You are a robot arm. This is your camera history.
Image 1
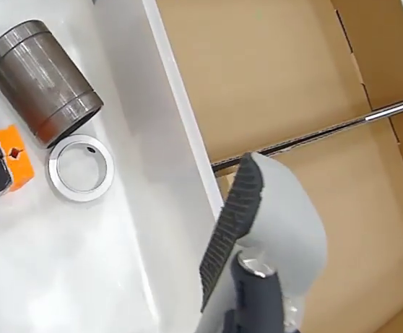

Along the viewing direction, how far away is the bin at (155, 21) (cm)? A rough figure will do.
20cm
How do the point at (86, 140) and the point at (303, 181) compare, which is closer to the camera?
the point at (86, 140)
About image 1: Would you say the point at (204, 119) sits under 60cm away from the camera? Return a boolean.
true
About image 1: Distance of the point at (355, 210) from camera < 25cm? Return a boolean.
false
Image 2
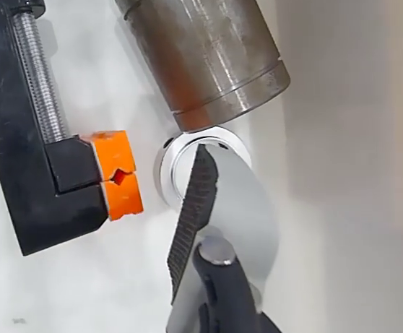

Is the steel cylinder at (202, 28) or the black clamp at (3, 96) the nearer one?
the black clamp
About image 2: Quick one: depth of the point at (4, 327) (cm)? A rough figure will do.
17cm
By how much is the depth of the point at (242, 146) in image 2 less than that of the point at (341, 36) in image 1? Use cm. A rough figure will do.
26cm
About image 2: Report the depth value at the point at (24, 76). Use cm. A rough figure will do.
11cm
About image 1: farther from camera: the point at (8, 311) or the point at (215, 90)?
the point at (215, 90)
